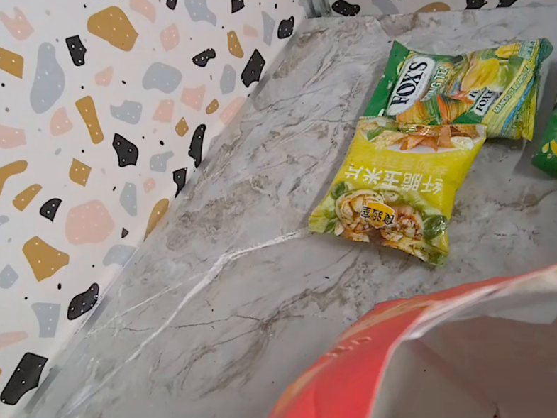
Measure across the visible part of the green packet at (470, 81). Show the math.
Physical size ≈ 15.6 cm
Edge pixels: (385, 69), (536, 91)
Size in the image = √((536 − 385)² + (91 − 69)²) = 153 px
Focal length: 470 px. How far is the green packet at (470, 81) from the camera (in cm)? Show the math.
Depth = focal length × physical size ÷ size in the image = 470 × 15.6 ÷ 153 = 47.9 cm
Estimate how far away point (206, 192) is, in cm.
59.6
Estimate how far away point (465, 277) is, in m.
0.400
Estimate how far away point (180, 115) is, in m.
0.628
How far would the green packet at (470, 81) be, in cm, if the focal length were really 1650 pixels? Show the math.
Depth = focal length × physical size ÷ size in the image = 1650 × 15.6 ÷ 153 = 168.2 cm
